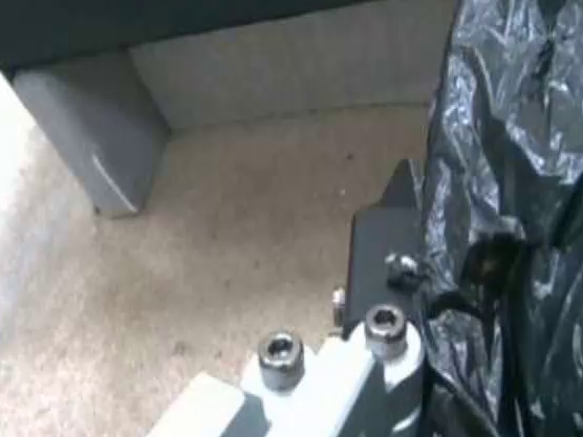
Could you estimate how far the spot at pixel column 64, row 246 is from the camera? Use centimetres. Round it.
64 centimetres

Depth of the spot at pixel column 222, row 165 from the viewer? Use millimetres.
624 millimetres

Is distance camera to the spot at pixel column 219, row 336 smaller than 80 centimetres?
yes

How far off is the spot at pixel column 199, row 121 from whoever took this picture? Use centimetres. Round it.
66 centimetres

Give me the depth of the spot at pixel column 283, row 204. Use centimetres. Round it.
56 centimetres

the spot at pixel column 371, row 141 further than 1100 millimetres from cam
no

